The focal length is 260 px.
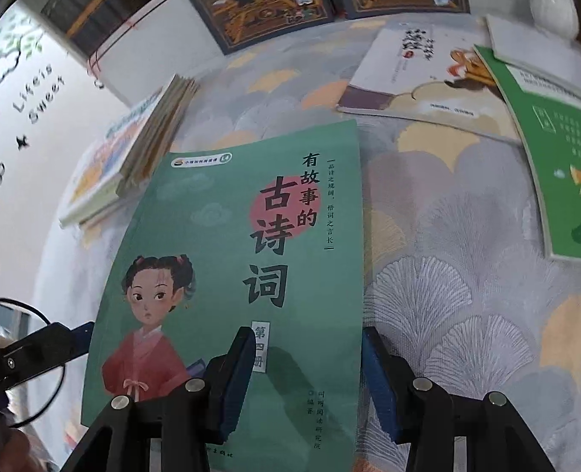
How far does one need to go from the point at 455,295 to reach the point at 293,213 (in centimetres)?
9.9

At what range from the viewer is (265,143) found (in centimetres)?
19.5

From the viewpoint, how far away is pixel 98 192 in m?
0.223

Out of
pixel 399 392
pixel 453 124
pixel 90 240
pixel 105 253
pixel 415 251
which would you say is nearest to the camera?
pixel 399 392

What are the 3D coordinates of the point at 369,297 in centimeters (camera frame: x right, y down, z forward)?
(3.8, 2.9, 11.9)

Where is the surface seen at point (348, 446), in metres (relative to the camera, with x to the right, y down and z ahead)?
(0.025, 0.093, 0.087)

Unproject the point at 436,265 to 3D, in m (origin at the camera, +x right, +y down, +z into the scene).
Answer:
(0.071, 0.013, 0.112)

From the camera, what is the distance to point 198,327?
0.139 meters

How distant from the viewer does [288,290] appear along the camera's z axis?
13.2 cm

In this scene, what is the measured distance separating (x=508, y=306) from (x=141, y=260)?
0.237 meters

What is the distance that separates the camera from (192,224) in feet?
0.585

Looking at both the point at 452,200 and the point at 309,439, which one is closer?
the point at 309,439

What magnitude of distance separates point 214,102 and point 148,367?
28.7 cm

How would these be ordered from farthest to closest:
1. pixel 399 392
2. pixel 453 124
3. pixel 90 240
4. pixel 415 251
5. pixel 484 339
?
pixel 90 240 > pixel 453 124 > pixel 415 251 > pixel 484 339 > pixel 399 392

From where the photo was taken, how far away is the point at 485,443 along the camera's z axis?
0.037 meters

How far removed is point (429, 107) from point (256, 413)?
220mm

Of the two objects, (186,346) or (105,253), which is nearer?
(186,346)

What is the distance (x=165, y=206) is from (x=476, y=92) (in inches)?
10.42

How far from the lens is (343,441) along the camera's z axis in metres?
0.089

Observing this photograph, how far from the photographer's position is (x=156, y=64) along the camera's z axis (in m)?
0.415

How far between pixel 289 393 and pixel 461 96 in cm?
22.4

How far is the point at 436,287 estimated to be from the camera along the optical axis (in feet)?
0.355
